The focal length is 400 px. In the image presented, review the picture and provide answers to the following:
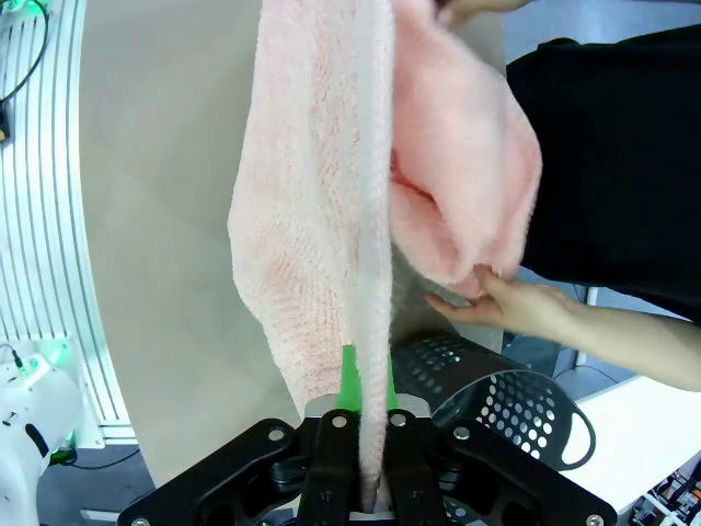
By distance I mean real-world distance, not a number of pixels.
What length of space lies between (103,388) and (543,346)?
128.7 centimetres

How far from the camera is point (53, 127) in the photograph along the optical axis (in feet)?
1.638

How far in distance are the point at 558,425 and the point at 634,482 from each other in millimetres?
945

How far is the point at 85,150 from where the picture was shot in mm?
411

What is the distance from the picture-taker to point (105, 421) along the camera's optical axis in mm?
626

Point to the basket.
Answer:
(493,400)

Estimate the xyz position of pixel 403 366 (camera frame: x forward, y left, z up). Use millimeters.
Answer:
(493, -64, -124)

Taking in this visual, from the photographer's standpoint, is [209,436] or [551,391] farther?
[209,436]

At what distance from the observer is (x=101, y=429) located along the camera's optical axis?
2.055 ft

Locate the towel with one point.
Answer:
[319, 219]

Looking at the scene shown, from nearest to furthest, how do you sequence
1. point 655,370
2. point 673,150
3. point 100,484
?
1. point 673,150
2. point 655,370
3. point 100,484

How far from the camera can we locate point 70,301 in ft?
1.864

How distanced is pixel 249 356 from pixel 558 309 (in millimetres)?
394

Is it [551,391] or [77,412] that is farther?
[77,412]

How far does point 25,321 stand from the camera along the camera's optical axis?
550 mm

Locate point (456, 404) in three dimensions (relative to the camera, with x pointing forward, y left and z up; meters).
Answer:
(0.610, -0.169, -0.222)

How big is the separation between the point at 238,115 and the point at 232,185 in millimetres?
88

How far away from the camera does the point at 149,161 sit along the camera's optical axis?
1.430ft

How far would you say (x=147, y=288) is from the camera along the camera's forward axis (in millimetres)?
470
